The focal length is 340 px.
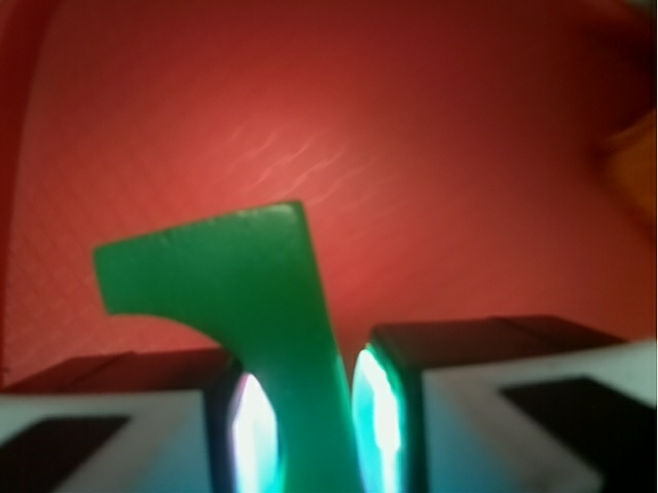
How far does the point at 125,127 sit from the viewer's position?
10.5cm

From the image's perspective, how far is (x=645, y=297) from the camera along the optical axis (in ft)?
0.361

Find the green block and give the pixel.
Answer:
(261,309)

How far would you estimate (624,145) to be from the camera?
101 mm

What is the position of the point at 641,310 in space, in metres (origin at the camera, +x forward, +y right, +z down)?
(0.110, 0.119, 0.021)

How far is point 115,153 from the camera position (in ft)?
0.347

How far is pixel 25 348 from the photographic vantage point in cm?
10.8

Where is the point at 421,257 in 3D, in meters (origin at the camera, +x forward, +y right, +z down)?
(0.109, 0.035, 0.002)

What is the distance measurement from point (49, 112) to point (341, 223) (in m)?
0.103

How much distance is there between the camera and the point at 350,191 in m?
0.108

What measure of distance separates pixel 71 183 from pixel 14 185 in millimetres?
22

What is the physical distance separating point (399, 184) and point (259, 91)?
0.053m

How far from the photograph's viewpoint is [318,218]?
0.108 m

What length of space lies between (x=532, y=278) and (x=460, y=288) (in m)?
0.025

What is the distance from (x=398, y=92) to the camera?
106 mm
